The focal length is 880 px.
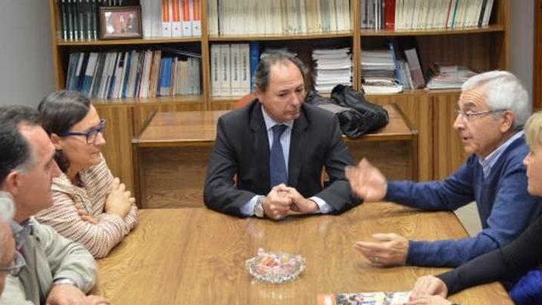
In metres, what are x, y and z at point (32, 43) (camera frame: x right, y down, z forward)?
(-1.55, -0.71, 5.69)

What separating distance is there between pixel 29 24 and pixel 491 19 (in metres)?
2.93

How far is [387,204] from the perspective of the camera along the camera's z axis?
3.10 metres

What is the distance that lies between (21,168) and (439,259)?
1.16 meters

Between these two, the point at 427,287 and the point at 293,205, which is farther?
the point at 293,205

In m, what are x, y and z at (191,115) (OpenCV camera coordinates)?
(-0.41, -0.19, 4.49)

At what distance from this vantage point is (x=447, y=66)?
560cm

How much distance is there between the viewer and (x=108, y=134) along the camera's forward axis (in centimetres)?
532

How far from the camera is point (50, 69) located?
5727mm

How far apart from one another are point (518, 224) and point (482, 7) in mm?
3086

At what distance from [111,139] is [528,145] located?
3.37m

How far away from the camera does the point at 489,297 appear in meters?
2.29

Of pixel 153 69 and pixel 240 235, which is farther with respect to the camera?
pixel 153 69

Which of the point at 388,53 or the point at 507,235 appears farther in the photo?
the point at 388,53

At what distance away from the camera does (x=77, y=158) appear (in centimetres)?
273

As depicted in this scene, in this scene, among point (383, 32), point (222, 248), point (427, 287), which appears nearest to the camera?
point (427, 287)

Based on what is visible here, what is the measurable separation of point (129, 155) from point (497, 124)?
3.01 meters

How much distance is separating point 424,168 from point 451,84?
21.6 inches

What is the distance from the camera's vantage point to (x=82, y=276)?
7.64ft

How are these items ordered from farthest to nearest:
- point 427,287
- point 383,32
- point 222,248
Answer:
point 383,32
point 222,248
point 427,287

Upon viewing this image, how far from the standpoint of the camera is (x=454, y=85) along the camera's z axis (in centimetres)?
550

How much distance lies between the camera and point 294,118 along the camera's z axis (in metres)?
3.39

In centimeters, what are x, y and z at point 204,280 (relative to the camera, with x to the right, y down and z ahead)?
(-18, 35, 240)
